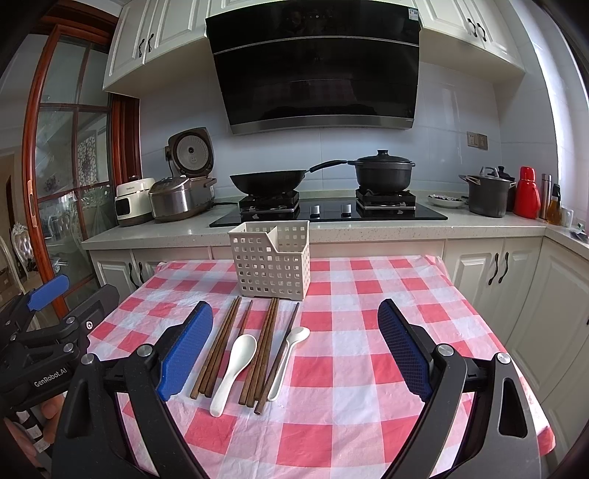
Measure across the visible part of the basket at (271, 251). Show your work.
Actual size ≈ 16.4 cm
Opposite edges: (268, 221), (270, 297)
Size in the image = √((270 − 268)² + (297 − 221)²) = 76 px
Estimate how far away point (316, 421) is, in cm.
20.4
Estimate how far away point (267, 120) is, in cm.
97.8
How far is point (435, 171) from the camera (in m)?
1.068
